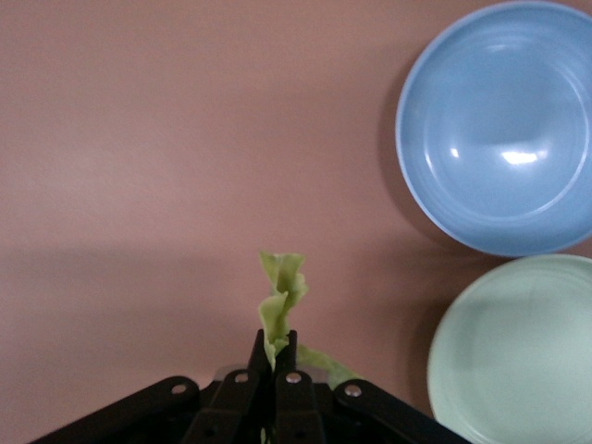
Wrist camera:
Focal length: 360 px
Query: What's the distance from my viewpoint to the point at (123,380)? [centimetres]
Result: around 31.6 cm
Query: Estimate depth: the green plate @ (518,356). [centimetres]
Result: around 30.2 cm
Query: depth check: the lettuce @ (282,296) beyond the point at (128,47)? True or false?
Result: false
